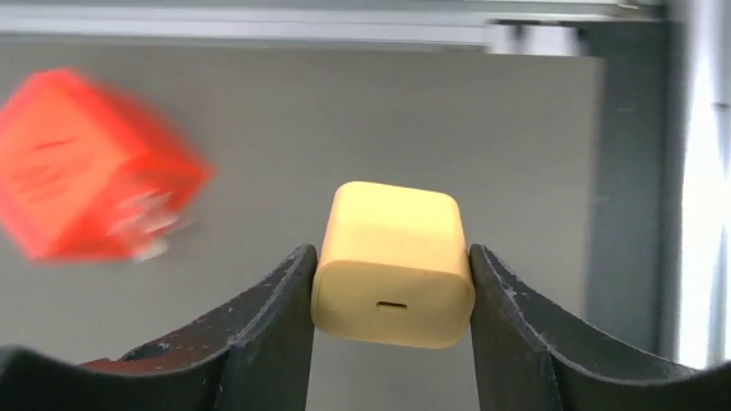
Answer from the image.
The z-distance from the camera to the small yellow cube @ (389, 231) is 14.0 cm.
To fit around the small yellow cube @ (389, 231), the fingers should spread 3.9 cm.
